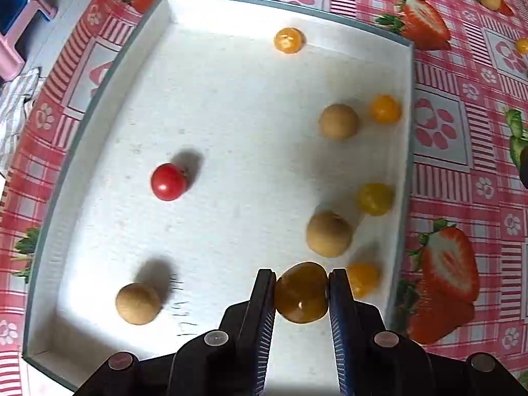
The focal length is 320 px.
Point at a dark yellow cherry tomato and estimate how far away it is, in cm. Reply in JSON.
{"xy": [301, 292], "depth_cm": 10.6}
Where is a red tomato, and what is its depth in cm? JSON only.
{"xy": [167, 181], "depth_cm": 17.4}
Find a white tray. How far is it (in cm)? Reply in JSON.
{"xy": [218, 17], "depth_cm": 22.6}
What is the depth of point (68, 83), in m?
0.178
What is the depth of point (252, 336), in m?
0.076
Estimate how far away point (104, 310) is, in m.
0.164
